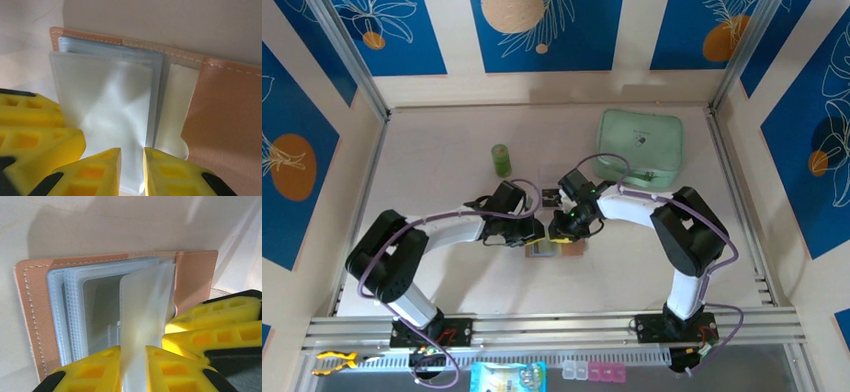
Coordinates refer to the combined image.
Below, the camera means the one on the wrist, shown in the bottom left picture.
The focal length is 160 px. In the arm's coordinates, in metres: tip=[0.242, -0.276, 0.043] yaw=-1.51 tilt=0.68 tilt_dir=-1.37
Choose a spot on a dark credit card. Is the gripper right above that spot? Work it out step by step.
Dark credit card: pixel (100, 314)
Spot straight below the gripper: (131, 351)
Offset right in the picture ≈ -0.013 m
Offset up in the picture ≈ 0.025 m
Picture right, in the arm's axes = (cos(yaw), sin(yaw)) = (cos(-1.51), sin(-1.51)) = (0.061, -0.998)
Picture up, in the arm's axes = (-sin(yaw), cos(yaw)) = (0.998, 0.061)
Move = offset right · picture right + offset up · picture up = -0.013 · (0.061, -0.998) + 0.025 · (0.998, 0.061) = (0.024, 0.014) m
Goal = tip + move = (0.242, -0.276) + (0.024, 0.014) = (0.266, -0.262) m
Length of the move = √(0.024² + 0.014²) = 0.028 m
Lined up (within 0.02 m)? 0.028 ≥ 0.02, so no
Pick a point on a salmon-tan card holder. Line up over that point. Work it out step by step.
Salmon-tan card holder: pixel (32, 310)
Spot straight below the gripper: (131, 351)
Offset right in the picture ≈ -0.042 m
Offset up in the picture ≈ 0.034 m
Picture right, in the arm's axes = (cos(yaw), sin(yaw)) = (cos(-1.51), sin(-1.51)) = (0.061, -0.998)
Picture up, in the arm's axes = (-sin(yaw), cos(yaw)) = (0.998, 0.061)
Move = offset right · picture right + offset up · picture up = -0.042 · (0.061, -0.998) + 0.034 · (0.998, 0.061) = (0.031, 0.044) m
Goal = tip + move = (0.242, -0.276) + (0.031, 0.044) = (0.273, -0.232) m
Length of the move = √(0.031² + 0.044²) = 0.054 m
Lined up before the move (within 0.02 m)? 0.054 ≥ 0.02, so no
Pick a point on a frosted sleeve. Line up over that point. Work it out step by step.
Frosted sleeve: pixel (143, 306)
Spot straight below the gripper: (131, 351)
Offset right in the picture ≈ 0.013 m
Offset up in the picture ≈ 0.023 m
Picture right, in the arm's axes = (cos(yaw), sin(yaw)) = (cos(-1.51), sin(-1.51)) = (0.061, -0.998)
Picture up, in the arm's axes = (-sin(yaw), cos(yaw)) = (0.998, 0.061)
Move = offset right · picture right + offset up · picture up = 0.013 · (0.061, -0.998) + 0.023 · (0.998, 0.061) = (0.024, -0.012) m
Goal = tip + move = (0.242, -0.276) + (0.024, -0.012) = (0.266, -0.288) m
Length of the move = √(0.024² + (-0.012)²) = 0.027 m
Lined up before the move (within 0.02 m)? 0.027 ≥ 0.02, so no
